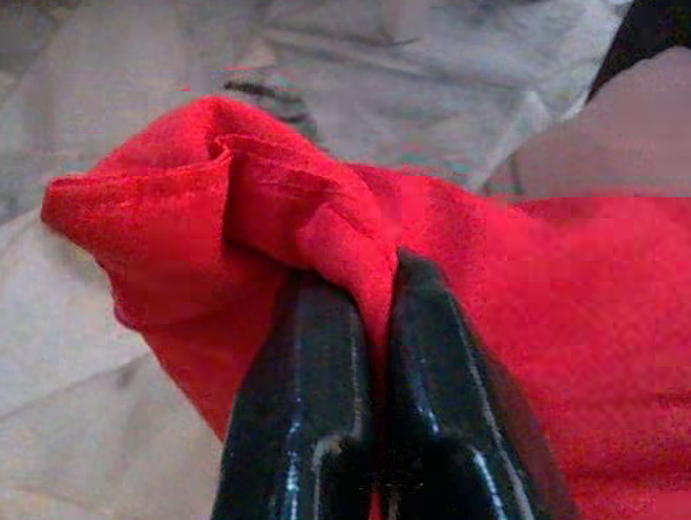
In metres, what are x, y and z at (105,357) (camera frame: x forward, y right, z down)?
(0.659, -0.303, 0.123)

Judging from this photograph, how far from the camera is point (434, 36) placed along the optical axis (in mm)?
857

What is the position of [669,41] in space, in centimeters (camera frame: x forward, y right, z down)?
(52.0, 31.6, -21.3)

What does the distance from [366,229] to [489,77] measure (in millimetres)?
849

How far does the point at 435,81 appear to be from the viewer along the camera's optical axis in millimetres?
833

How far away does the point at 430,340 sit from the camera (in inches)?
2.56

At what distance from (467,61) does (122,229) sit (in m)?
0.862

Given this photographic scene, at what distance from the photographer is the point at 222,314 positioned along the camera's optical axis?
0.100 metres

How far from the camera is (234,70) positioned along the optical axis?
0.804 m

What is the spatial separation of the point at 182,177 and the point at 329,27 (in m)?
0.848

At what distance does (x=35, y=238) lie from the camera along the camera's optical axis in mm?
704

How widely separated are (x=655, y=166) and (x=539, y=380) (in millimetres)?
474

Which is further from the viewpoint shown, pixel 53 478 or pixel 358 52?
pixel 358 52

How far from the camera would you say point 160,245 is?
81 mm

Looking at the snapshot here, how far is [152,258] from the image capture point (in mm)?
83

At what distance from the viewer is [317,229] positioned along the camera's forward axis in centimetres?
7.6

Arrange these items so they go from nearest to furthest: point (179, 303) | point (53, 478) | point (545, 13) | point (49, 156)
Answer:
point (179, 303) < point (53, 478) < point (49, 156) < point (545, 13)

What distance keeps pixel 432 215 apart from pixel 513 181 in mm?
527

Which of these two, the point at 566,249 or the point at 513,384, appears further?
the point at 566,249

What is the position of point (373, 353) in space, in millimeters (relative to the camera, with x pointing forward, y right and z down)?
(68, 3, 12)

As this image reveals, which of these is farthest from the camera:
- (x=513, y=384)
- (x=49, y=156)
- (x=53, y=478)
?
(x=49, y=156)

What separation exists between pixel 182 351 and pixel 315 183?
5.4 cm

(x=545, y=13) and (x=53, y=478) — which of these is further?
(x=545, y=13)
